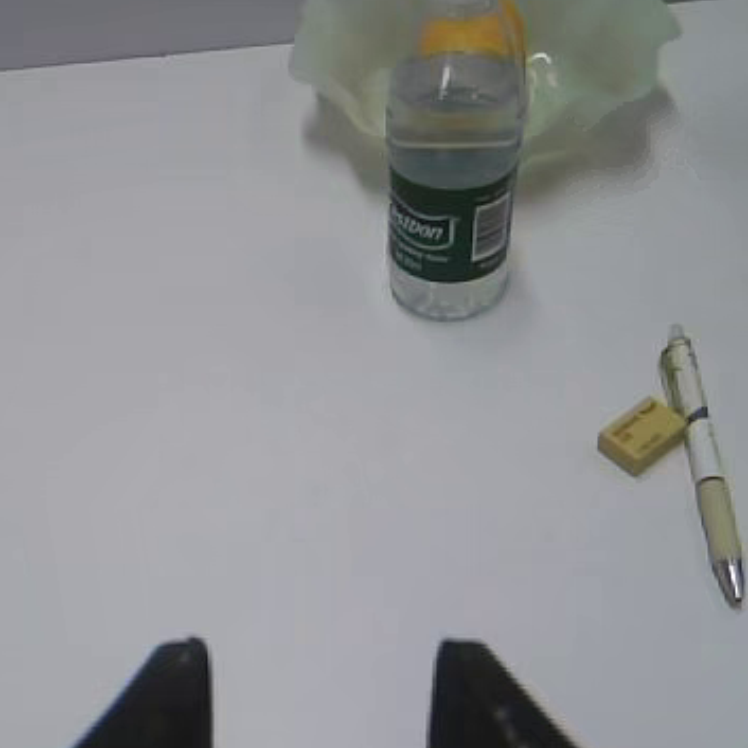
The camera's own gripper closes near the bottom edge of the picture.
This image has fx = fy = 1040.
pointing at the bottle: required horizontal and vertical move
[cm]
Right by 6 cm / up by 5 cm.

State whether the eraser located at 640,437 appears left or right of the gripper.
Right.

find the forward offset of the eraser located at 640,437 from the fingertips along the approach axis
[cm]
Approximately 31 cm.

Along the approach axis, how far is the bottle ahead of the jaws in cm?
Approximately 35 cm.

